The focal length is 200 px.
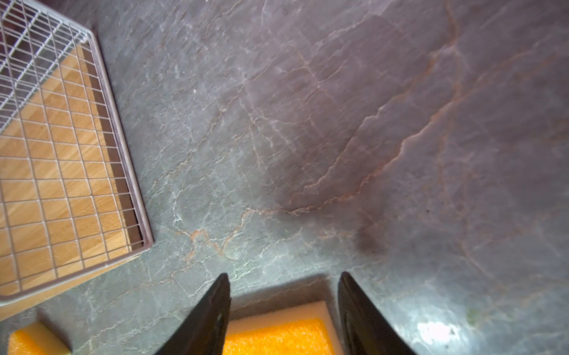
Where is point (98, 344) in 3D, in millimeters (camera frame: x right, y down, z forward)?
(-176, 155, 192)

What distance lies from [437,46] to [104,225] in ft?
0.826

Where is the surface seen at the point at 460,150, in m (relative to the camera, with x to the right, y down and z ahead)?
(0.085, -0.010, 0.095)

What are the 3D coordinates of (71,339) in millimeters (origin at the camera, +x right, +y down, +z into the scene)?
(-217, 163, 207)

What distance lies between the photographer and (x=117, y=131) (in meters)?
0.174

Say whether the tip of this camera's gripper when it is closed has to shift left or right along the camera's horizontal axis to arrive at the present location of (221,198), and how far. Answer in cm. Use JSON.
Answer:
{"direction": "left", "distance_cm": 4.1}

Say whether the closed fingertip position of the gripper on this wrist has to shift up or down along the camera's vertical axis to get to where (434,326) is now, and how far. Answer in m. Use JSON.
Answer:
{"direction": "down", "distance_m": 0.021}

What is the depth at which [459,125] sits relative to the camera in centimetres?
9.5

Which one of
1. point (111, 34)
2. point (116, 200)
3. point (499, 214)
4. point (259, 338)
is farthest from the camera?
point (111, 34)

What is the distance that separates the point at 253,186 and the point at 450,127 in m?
0.111

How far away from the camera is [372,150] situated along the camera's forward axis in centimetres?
10.8

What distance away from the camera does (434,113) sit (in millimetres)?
98

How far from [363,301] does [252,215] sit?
0.262 feet

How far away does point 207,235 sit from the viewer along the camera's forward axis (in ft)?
0.479

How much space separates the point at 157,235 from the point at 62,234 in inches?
4.18

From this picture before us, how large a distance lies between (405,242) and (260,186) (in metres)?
0.087

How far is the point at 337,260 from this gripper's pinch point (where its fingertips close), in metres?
0.039

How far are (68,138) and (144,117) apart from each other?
0.084m

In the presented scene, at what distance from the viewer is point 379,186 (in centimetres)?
10.7

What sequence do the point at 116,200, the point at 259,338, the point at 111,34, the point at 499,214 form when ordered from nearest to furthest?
the point at 499,214 → the point at 259,338 → the point at 116,200 → the point at 111,34

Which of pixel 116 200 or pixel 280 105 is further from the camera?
pixel 116 200

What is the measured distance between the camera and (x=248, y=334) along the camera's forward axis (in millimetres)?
116

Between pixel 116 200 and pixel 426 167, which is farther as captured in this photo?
pixel 116 200

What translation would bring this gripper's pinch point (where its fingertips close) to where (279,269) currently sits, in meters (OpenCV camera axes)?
(0.000, 0.008, 0.033)

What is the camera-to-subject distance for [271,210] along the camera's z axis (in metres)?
0.129

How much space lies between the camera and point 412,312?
10.2 centimetres
